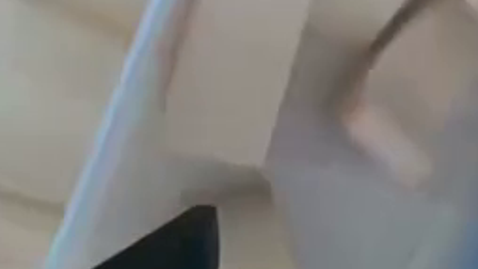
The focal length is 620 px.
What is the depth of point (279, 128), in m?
0.204
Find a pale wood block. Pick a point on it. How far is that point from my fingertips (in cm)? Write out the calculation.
Where the fingertips would meet: pixel (366, 232), depth ≈ 10.9 cm
Pale wood block: pixel (239, 42), depth ≈ 15.8 cm
Forward = object depth - fingertip depth = 15.8 - 10.9 = 4.9 cm
Right of the fingertips ≈ -2.8 cm
Down from the fingertips ≈ -4.0 cm
Distance = sqrt(forward^2 + right^2 + down^2) = sqrt(4.9^2 + (-2.8)^2 + (-4.0)^2) = 6.9 cm
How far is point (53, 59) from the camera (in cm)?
18.5
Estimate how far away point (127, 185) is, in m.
0.196
